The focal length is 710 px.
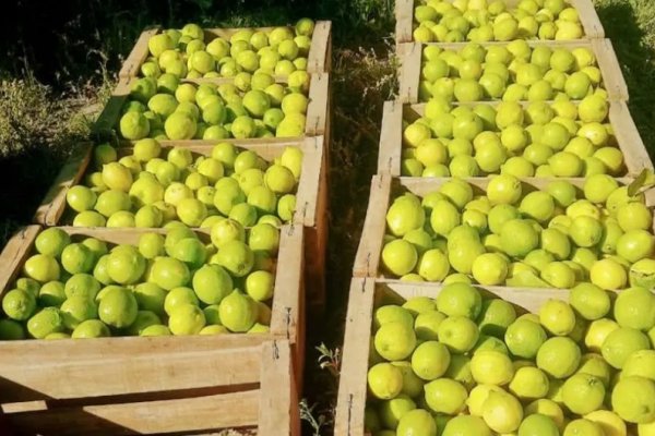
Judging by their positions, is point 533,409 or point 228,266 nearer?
point 533,409

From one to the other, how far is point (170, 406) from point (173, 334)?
28 centimetres

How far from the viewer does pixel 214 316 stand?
9.62 ft

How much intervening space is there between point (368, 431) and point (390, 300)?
0.62m

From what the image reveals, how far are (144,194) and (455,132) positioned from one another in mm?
1647

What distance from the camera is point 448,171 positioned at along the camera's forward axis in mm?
3553

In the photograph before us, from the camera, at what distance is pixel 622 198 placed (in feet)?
10.5

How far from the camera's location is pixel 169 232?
126 inches

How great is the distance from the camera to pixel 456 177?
349cm

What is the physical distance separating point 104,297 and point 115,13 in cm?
435

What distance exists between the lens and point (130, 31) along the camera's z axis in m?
6.45

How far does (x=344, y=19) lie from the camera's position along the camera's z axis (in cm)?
657

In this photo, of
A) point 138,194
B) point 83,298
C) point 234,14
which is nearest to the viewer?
point 83,298

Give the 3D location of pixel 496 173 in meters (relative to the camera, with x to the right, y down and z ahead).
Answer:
(0.86, -0.23, 3.62)

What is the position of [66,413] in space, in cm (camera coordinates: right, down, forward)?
(-103, 77, 279)

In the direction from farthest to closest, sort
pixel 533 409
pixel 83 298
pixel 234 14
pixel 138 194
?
1. pixel 234 14
2. pixel 138 194
3. pixel 83 298
4. pixel 533 409

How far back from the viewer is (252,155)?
12.2ft

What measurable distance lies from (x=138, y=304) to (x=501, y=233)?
1583 millimetres

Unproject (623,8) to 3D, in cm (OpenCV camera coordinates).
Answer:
(273, -194, 655)

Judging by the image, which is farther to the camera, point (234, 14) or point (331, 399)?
point (234, 14)

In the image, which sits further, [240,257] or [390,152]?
[390,152]

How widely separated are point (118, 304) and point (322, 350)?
0.84 metres

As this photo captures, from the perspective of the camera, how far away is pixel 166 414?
2.76 meters
